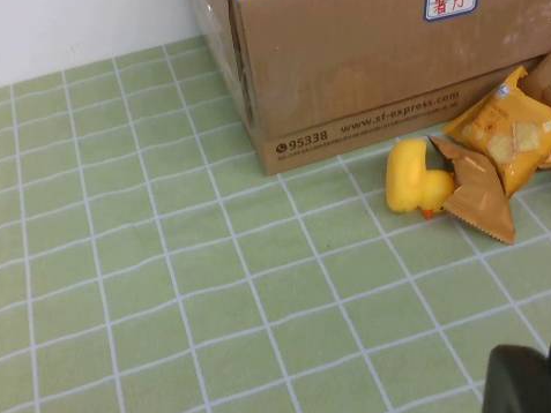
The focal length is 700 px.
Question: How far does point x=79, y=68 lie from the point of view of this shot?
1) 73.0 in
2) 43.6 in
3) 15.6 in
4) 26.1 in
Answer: 4

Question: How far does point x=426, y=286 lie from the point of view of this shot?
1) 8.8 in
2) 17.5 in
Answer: 2

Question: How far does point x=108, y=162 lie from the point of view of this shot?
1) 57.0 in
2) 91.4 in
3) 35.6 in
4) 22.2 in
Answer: 4

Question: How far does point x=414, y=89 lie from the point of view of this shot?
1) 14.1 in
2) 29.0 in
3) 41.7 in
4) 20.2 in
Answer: 4

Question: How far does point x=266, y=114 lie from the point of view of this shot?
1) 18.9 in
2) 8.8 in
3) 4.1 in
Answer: 1

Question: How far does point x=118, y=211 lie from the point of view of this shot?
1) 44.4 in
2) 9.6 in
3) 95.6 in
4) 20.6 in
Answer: 4

